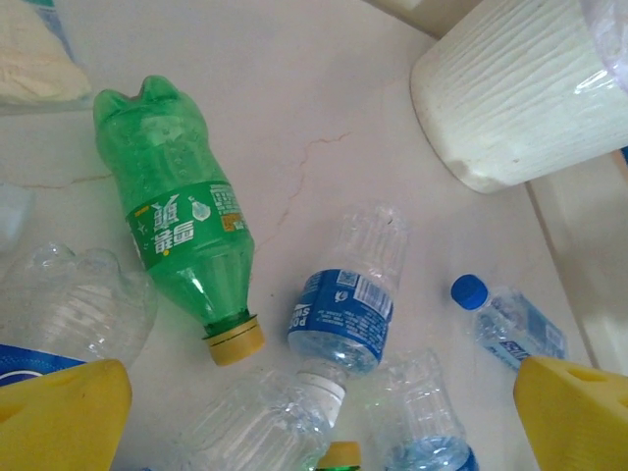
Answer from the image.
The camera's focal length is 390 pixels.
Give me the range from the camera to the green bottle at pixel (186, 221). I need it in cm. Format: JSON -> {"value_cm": 19.0}
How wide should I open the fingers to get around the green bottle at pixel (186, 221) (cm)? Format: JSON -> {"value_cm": 5.6}
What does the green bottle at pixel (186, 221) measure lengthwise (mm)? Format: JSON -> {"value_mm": 149}
